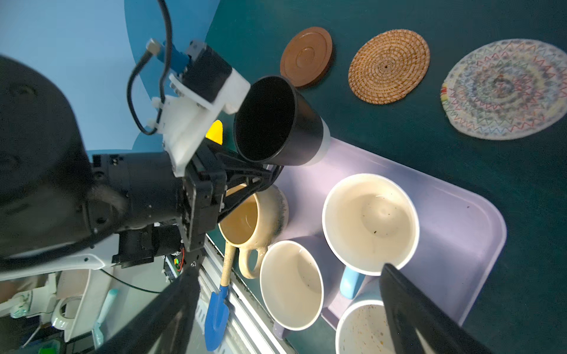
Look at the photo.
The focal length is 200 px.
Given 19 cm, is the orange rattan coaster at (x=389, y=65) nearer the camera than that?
no
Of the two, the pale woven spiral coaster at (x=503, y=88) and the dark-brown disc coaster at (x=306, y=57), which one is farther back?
the dark-brown disc coaster
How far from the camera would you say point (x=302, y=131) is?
20.9 cm
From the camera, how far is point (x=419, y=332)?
6.8 cm
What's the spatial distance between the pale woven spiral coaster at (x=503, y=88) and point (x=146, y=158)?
36.0 cm
